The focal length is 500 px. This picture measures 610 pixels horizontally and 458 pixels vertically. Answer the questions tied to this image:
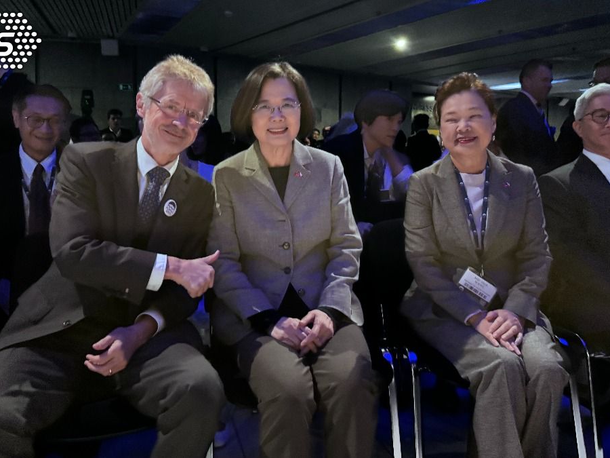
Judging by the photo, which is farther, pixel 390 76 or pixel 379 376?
pixel 390 76

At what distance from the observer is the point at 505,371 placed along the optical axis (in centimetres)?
167

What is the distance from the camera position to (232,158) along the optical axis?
79.9 inches

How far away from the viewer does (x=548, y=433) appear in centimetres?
170

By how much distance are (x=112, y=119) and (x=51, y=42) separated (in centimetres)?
188

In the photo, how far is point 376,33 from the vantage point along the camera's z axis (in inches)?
345

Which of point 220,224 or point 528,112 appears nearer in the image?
point 220,224

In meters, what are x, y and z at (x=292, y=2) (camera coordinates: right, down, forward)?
(-0.18, -3.24, 7.22)

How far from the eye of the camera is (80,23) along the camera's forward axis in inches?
313

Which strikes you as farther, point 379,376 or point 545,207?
point 545,207

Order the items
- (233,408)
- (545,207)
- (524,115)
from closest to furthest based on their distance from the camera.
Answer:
1. (545,207)
2. (233,408)
3. (524,115)

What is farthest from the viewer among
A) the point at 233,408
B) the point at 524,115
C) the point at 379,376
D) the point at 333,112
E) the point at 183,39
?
the point at 333,112

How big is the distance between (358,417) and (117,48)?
9.29 meters

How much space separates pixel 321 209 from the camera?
195 cm

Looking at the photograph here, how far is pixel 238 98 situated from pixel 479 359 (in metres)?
1.33

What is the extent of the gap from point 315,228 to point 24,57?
10.0 feet

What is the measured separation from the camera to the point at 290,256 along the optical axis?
1.89 meters

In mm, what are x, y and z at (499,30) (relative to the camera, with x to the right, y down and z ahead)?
(3168, -3229, 8191)

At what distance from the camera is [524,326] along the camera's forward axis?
1.93 metres

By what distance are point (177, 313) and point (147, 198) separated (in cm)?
42

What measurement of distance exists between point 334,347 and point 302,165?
704 mm

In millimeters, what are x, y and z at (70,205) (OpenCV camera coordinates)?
(-780, -77, 1684)

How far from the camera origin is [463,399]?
9.13ft
